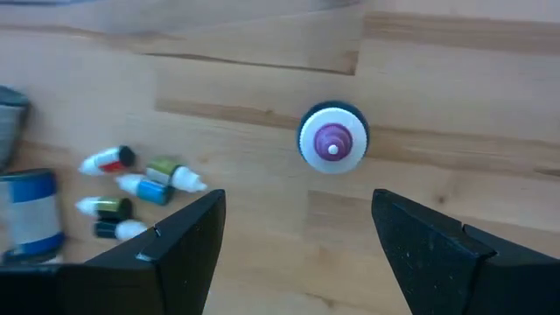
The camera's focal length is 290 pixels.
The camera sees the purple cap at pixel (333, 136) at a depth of 11.0 centimeters.
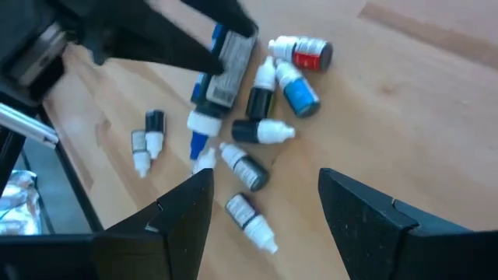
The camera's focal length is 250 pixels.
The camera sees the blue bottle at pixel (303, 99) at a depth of 17.1 centimeters.
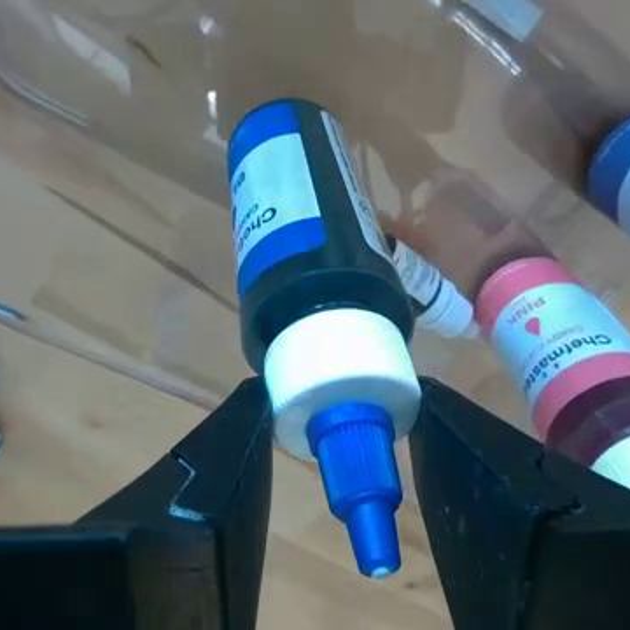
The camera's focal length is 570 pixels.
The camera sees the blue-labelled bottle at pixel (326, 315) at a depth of 10.0 centimeters.
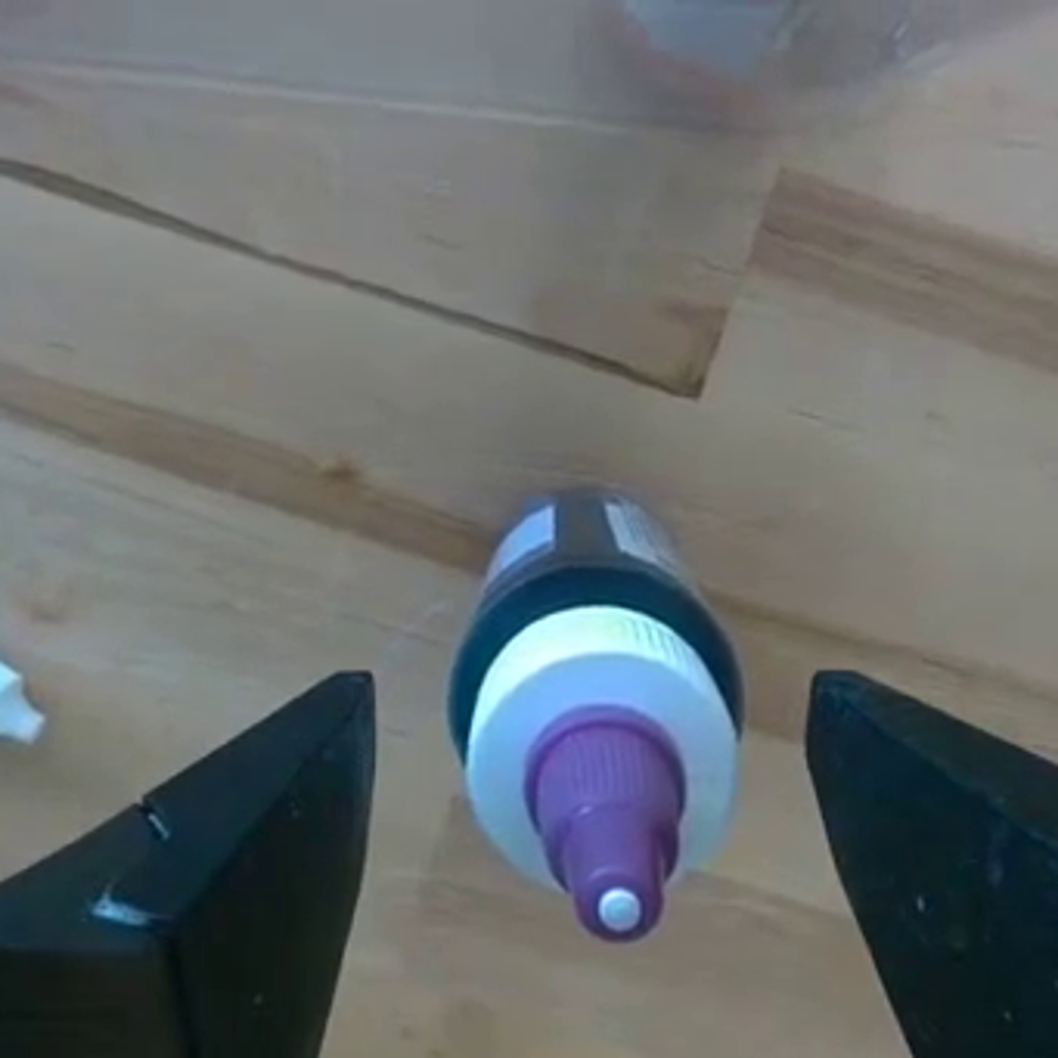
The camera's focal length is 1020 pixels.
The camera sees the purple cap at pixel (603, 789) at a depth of 8.6 centimeters.
